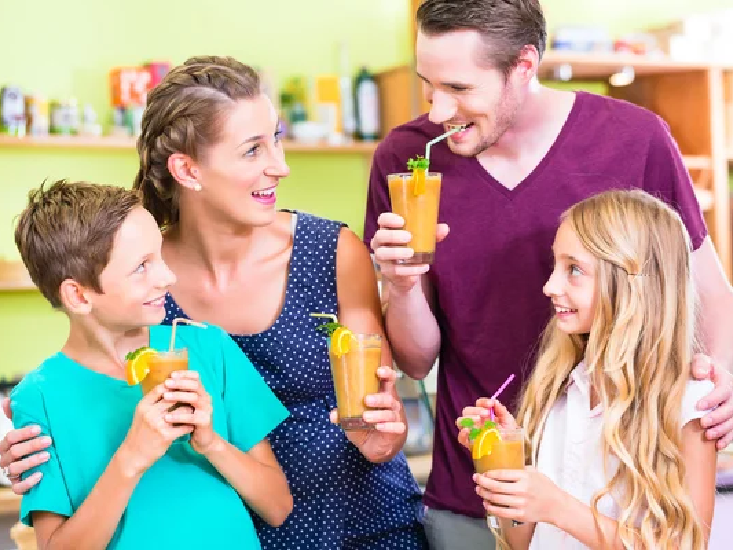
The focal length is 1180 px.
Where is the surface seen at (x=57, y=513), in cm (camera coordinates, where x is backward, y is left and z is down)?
(-205, 53, 41)

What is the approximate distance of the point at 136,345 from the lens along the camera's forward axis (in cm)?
220

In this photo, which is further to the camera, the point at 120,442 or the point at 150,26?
the point at 150,26

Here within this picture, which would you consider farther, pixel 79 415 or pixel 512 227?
pixel 512 227

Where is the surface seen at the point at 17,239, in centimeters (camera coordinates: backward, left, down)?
(-218, 64, -6)

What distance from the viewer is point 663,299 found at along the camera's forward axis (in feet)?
7.59

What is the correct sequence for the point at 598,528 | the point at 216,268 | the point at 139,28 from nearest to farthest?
the point at 598,528, the point at 216,268, the point at 139,28

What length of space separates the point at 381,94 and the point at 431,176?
3.64 metres

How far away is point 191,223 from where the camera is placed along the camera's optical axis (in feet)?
8.21

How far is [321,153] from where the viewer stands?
5863 mm

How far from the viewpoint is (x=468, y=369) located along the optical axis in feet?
8.36

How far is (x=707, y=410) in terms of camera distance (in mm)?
2186

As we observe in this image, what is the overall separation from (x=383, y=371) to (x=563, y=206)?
592 mm

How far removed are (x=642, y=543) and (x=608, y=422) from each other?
233 mm

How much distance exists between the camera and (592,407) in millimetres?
2345

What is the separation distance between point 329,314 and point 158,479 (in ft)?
1.69

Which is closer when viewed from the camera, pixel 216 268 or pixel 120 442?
pixel 120 442

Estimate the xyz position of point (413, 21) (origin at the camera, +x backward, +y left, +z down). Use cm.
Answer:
(-542, -21, -116)

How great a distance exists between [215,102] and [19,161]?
3.18 meters

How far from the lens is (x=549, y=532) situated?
2.29 meters

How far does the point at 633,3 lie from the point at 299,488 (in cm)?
492

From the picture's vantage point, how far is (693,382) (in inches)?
88.8

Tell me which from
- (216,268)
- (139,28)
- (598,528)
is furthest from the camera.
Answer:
(139,28)
